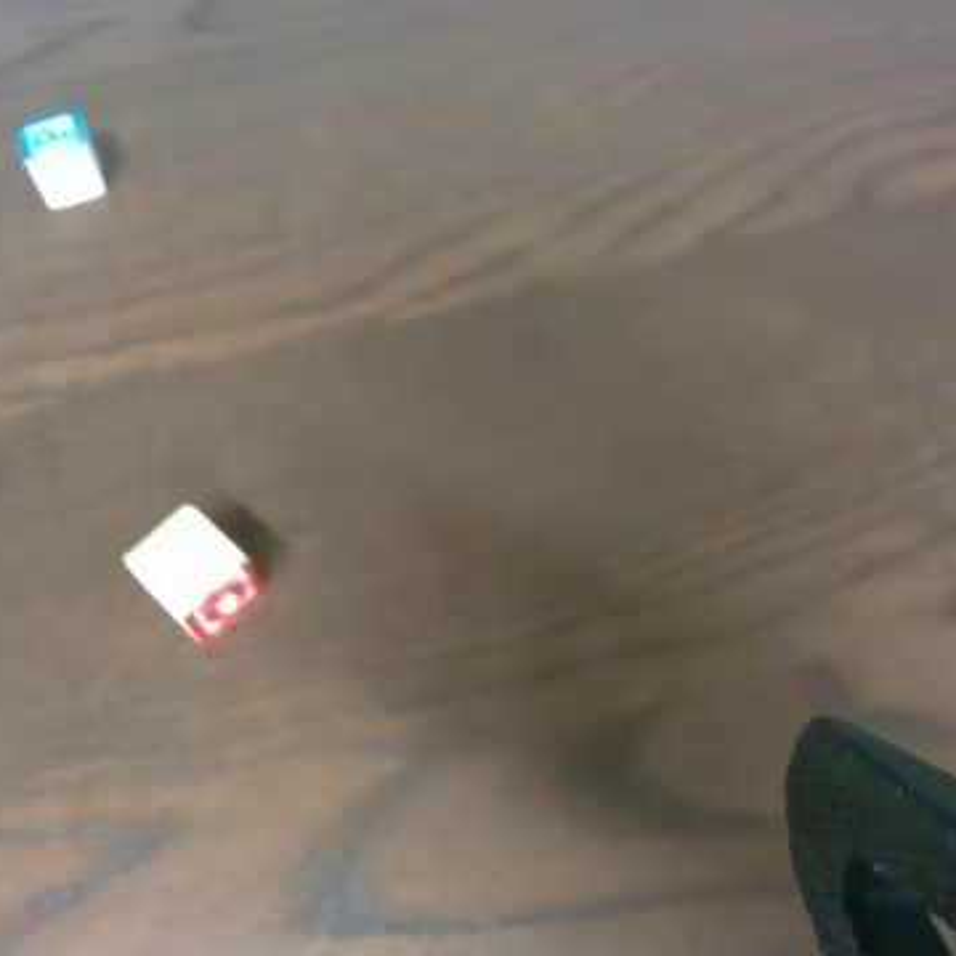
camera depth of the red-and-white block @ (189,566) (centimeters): 28.6
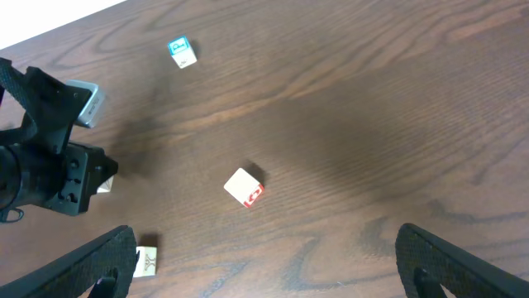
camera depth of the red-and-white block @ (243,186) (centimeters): 30.0
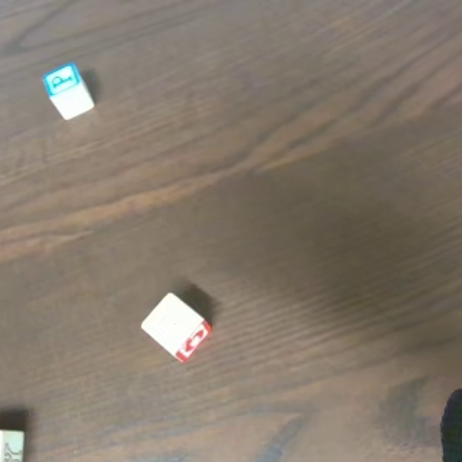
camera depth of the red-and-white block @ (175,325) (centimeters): 30.0
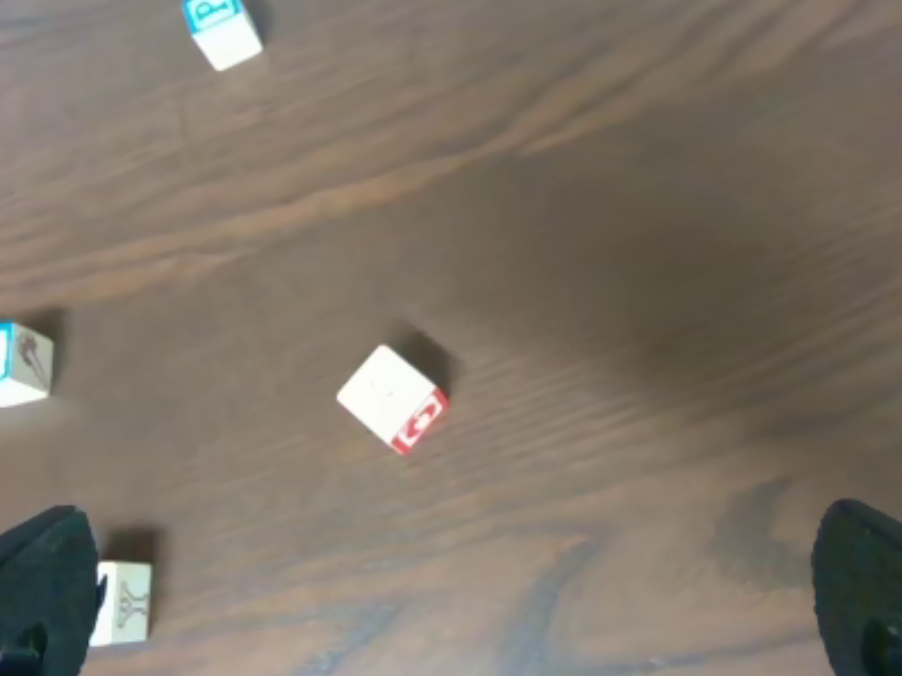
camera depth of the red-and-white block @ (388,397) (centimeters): 29.9
